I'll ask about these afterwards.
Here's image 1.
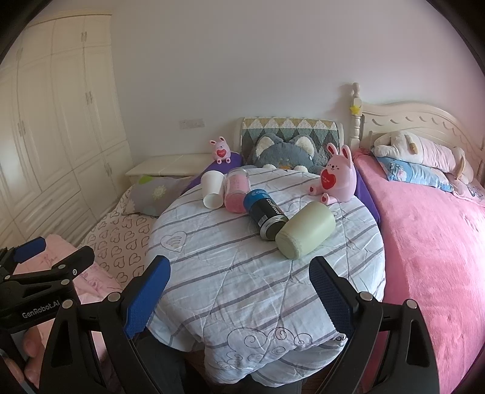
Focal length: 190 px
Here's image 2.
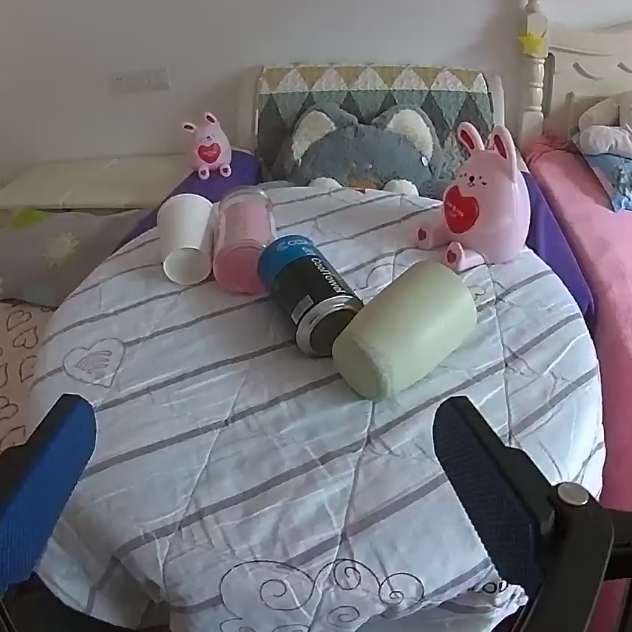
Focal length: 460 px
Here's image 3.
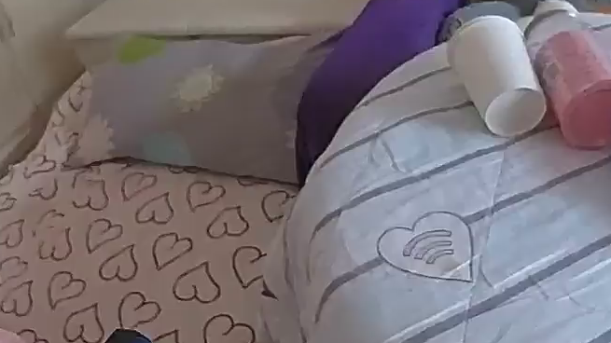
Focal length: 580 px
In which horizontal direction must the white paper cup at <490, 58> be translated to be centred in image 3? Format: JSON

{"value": "left"}

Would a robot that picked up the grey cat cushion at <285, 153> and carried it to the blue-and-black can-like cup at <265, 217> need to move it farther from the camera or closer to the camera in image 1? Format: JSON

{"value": "closer"}

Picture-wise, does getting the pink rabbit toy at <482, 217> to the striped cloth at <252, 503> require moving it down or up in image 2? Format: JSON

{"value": "down"}

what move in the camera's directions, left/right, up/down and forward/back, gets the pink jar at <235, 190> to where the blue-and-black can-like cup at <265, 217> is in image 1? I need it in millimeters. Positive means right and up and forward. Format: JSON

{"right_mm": 57, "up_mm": -58, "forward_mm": -83}

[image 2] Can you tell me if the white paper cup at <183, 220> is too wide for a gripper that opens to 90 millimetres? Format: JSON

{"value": false}

